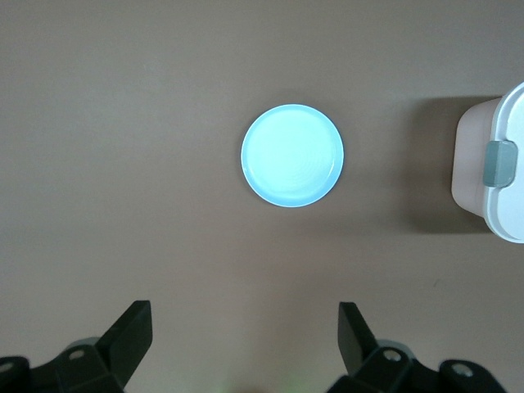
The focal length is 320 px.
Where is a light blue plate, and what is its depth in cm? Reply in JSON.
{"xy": [293, 155], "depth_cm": 58.8}
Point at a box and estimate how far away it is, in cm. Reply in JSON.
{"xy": [494, 173], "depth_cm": 44.3}
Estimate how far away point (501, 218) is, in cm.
45.5
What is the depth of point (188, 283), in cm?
63.7
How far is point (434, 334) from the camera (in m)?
0.658
